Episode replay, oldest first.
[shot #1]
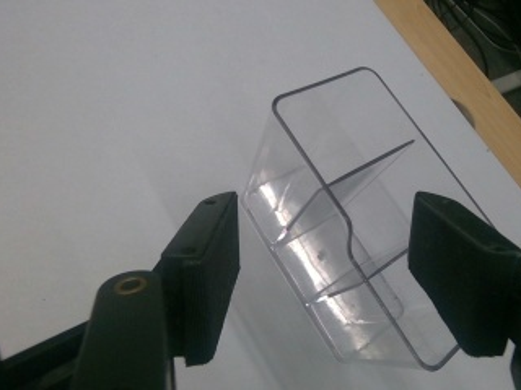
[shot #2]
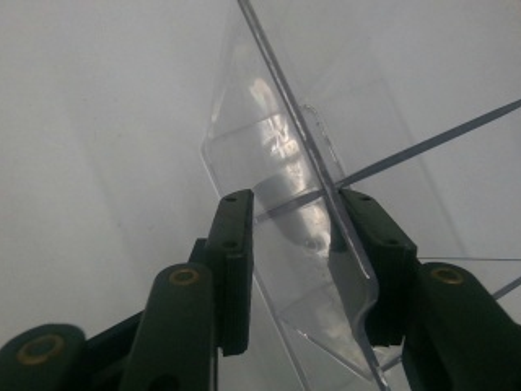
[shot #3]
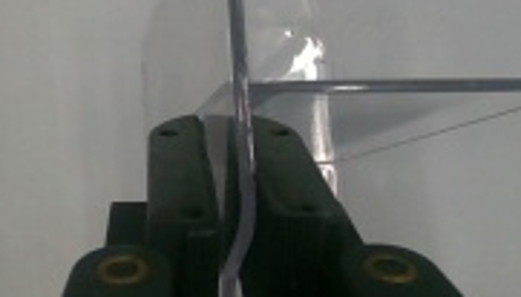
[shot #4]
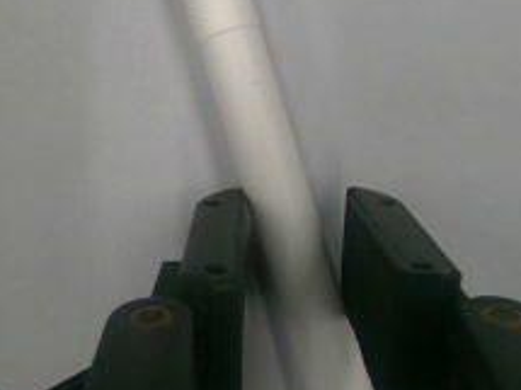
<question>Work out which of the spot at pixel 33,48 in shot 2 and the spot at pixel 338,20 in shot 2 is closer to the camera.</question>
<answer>spot at pixel 33,48 in shot 2</answer>
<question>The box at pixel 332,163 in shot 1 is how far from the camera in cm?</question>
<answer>21.6</answer>
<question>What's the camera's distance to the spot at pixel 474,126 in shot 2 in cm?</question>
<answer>20.3</answer>
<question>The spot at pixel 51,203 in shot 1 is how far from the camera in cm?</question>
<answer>21.4</answer>
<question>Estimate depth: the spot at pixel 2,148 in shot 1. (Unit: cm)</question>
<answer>22.2</answer>
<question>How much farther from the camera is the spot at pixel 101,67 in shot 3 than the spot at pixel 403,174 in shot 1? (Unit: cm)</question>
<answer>2.9</answer>
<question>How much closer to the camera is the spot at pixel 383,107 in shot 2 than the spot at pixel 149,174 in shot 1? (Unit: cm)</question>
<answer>4.5</answer>
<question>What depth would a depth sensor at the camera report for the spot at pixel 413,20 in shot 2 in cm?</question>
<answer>20.3</answer>
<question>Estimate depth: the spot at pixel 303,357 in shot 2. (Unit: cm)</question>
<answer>15.4</answer>
